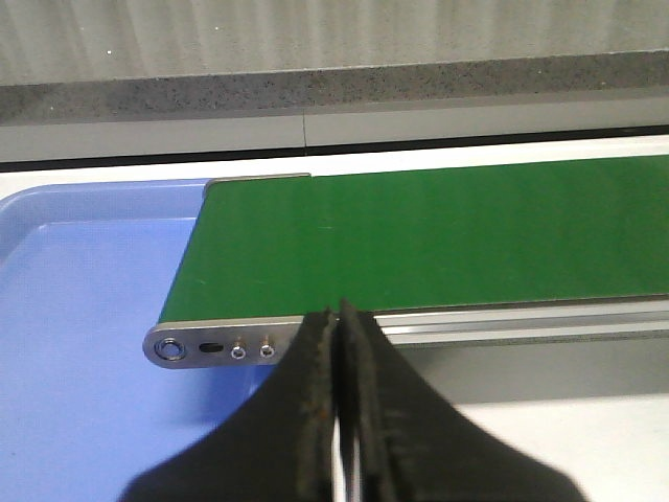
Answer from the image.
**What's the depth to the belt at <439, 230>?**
0.305 m

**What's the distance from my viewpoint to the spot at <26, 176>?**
0.527 m

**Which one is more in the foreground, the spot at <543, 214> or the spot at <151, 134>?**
The spot at <543, 214>

